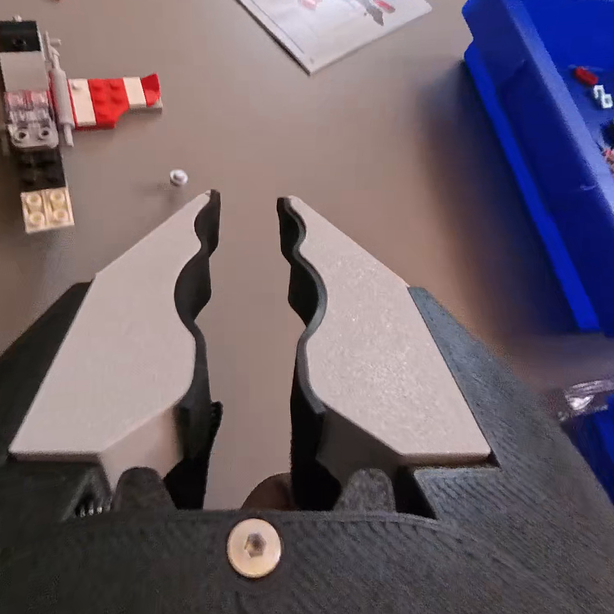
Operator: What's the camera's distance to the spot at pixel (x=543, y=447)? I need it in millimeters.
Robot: 75 mm
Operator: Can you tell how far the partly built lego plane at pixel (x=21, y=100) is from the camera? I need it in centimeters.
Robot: 14.9 cm
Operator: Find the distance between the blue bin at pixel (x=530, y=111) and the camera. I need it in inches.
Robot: 9.0 in
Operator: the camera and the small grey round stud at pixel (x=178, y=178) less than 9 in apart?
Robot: yep
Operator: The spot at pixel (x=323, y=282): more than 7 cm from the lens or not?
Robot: yep
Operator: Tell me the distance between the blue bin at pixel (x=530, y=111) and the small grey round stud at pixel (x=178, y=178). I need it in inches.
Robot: 7.1 in
